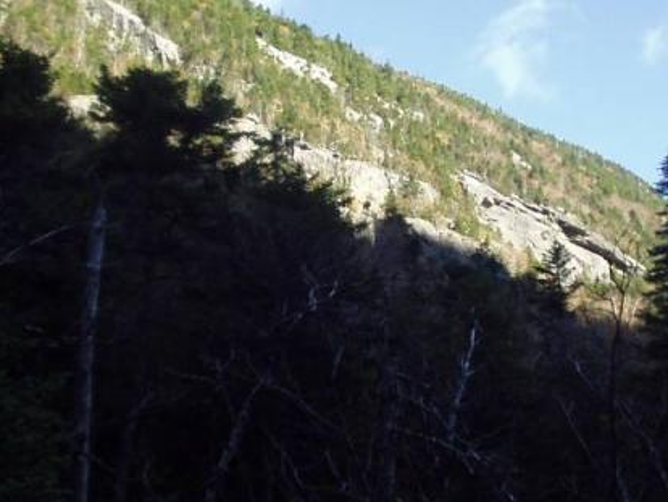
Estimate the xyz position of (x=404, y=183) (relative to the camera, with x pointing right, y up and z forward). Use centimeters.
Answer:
(647, 625, 6302)

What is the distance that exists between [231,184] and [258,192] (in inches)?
43.9

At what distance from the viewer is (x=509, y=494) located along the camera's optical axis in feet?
7.24

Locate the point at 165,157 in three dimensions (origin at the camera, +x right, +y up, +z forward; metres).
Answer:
(-4.16, 2.33, 17.33)

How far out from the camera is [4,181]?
1437 centimetres

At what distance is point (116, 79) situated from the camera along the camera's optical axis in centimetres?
1904

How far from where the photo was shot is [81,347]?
11215 millimetres

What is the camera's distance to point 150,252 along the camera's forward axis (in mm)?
16594

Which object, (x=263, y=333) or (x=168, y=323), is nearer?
(x=263, y=333)

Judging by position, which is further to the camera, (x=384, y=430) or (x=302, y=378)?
(x=302, y=378)

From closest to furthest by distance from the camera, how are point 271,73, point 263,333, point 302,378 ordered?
point 263,333, point 302,378, point 271,73

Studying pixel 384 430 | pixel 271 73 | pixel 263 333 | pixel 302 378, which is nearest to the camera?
pixel 384 430

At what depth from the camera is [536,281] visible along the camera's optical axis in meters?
36.0

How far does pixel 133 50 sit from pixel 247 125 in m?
11.8

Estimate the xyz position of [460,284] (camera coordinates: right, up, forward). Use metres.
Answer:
(4.25, -1.13, 22.94)

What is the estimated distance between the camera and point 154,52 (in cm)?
5969

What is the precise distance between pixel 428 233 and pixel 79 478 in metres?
43.7

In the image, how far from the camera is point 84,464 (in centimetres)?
1048

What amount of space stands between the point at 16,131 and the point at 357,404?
9.45 m

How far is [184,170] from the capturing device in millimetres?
17651

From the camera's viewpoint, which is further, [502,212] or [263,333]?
[502,212]

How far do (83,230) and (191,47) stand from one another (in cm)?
5462

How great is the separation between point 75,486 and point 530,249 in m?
62.3
